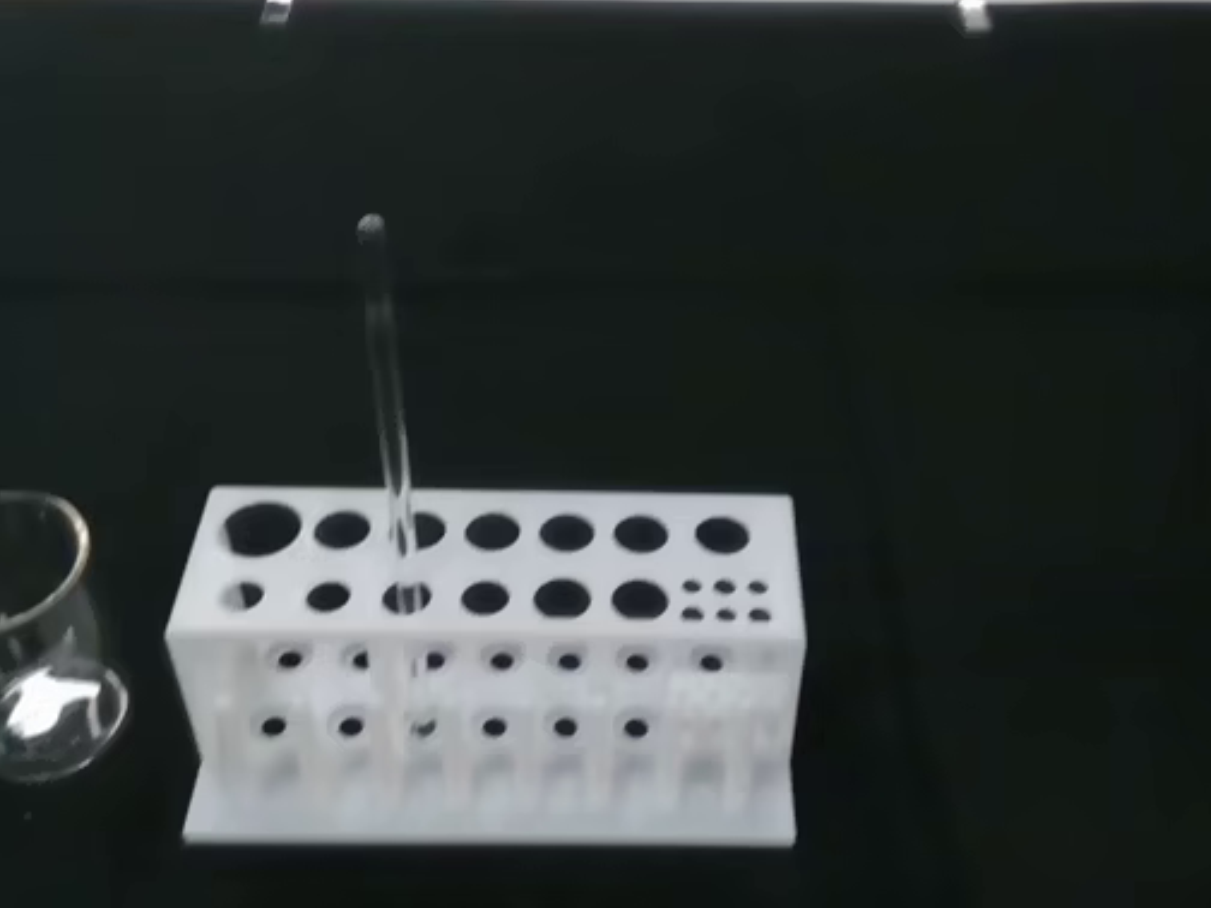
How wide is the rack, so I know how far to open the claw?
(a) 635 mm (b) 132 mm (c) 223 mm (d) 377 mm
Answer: b
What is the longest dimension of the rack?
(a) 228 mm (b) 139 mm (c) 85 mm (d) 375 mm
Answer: a
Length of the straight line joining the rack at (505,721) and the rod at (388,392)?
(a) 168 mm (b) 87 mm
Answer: a
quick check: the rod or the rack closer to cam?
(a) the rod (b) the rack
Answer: a
